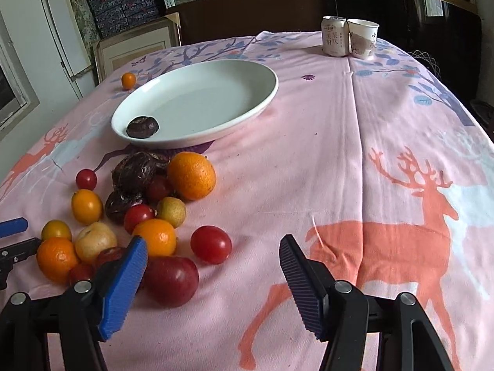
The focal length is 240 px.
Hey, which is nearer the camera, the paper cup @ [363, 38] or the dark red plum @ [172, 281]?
The dark red plum
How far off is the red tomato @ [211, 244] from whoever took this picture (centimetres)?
16.8 centimetres
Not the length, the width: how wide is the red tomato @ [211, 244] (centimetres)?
3.2 centimetres
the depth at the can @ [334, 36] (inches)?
16.0 inches
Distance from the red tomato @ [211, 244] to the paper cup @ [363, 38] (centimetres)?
50.5 centimetres
